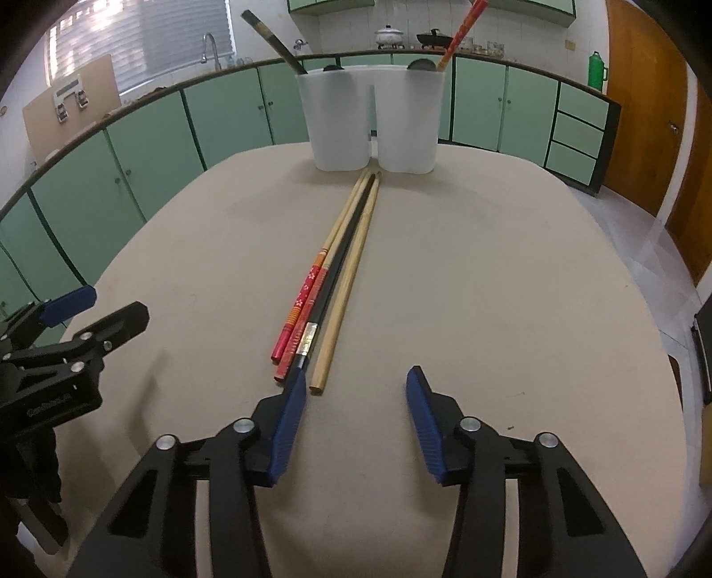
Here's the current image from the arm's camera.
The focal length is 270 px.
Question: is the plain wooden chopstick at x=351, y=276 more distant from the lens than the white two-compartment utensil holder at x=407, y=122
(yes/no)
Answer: No.

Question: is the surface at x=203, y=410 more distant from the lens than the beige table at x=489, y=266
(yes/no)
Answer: No.

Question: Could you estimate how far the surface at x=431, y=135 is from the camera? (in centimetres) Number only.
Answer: 24.1

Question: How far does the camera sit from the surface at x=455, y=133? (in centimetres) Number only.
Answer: 163.3

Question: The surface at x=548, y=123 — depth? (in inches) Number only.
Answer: 46.0

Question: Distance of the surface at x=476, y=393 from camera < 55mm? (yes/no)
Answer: No.

